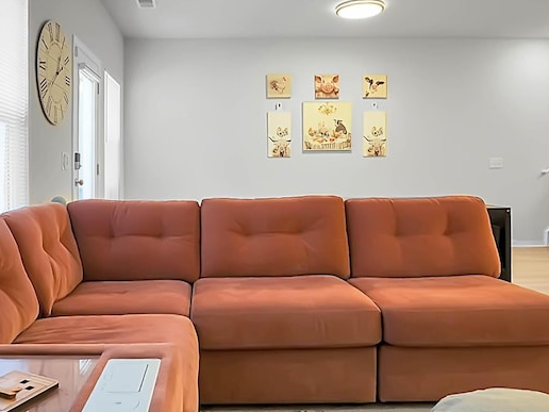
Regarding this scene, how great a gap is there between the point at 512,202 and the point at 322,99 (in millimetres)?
2694

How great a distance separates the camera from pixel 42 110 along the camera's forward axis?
3.35m

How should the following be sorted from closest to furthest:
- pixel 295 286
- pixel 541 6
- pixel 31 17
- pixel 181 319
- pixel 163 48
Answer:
pixel 181 319 → pixel 295 286 → pixel 31 17 → pixel 541 6 → pixel 163 48

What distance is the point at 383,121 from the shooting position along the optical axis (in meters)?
6.58

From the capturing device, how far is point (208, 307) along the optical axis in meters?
2.21

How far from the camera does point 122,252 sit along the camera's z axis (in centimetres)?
278

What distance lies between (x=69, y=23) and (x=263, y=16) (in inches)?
88.2

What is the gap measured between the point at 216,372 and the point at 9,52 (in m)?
2.08

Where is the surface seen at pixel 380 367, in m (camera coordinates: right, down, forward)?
(0.44, 0.68, 2.29)

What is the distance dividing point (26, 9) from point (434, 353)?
9.37 feet

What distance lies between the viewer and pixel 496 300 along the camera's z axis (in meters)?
2.31

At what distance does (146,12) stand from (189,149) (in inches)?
67.1

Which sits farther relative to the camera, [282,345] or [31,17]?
[31,17]

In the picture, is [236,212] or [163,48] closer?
[236,212]

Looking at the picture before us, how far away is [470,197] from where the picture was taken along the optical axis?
121 inches

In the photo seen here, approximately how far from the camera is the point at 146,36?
6.29 meters

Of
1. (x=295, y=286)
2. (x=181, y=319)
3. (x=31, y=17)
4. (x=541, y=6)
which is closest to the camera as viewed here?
(x=181, y=319)

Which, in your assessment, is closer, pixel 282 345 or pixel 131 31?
pixel 282 345

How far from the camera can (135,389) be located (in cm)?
99

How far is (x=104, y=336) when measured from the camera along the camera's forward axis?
5.94 ft

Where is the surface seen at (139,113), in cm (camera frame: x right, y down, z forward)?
(-160, -110, 641)

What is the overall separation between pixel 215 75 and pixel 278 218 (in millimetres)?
3964

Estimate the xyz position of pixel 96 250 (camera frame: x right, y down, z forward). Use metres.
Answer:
(-0.92, 0.23, 2.78)
